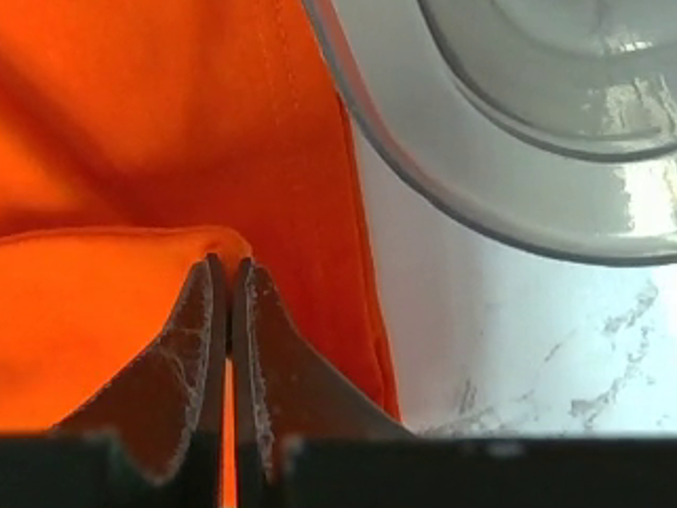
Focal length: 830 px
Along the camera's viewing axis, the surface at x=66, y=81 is 22.3 cm out.
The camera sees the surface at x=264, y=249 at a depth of 22.5 cm.
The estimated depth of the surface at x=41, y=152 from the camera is 22.7 cm.
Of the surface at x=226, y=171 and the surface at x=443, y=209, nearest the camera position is the surface at x=443, y=209.
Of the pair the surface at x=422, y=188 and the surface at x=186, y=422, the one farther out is the surface at x=422, y=188.
